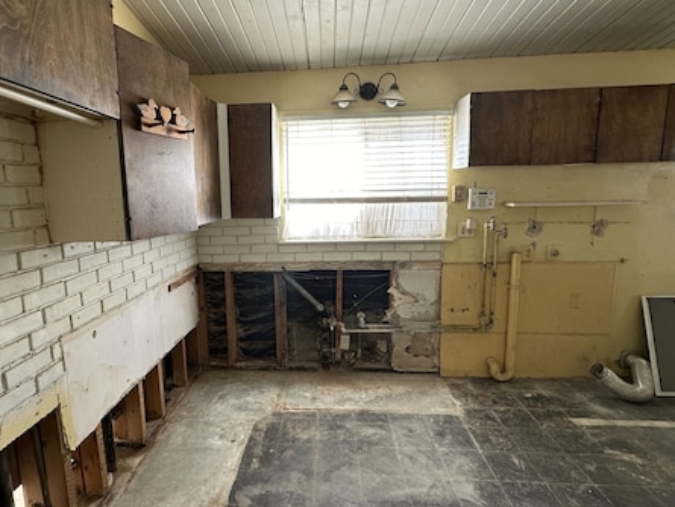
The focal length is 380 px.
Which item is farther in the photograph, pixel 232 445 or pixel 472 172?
pixel 472 172

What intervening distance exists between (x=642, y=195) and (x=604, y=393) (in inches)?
64.6

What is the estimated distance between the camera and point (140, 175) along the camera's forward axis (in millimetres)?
1417

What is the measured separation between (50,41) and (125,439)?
2390mm

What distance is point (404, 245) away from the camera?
3423mm

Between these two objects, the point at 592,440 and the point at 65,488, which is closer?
the point at 65,488

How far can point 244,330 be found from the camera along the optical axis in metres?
3.51

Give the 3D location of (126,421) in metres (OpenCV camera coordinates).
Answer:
(-1.41, 1.11, 2.33)

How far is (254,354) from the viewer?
11.6 ft

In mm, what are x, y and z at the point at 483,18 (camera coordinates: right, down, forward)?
(896, -1491, 2518)

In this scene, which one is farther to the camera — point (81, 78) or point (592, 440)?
point (592, 440)

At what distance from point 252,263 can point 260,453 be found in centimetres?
160

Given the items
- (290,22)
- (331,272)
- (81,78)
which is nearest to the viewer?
(81,78)

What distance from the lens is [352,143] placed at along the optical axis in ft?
10.8

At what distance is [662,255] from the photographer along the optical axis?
138 inches

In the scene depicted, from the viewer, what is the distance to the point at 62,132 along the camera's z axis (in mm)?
1357

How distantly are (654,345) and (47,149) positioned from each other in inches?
173

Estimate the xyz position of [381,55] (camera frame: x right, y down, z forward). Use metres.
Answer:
(0.31, -1.54, 2.99)

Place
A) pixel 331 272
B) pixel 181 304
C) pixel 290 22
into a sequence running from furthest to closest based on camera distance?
pixel 331 272 → pixel 181 304 → pixel 290 22

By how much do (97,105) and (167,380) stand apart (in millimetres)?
2577

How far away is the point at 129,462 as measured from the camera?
86.7 inches

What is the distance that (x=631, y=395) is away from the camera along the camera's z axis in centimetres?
317

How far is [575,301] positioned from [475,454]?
177 centimetres
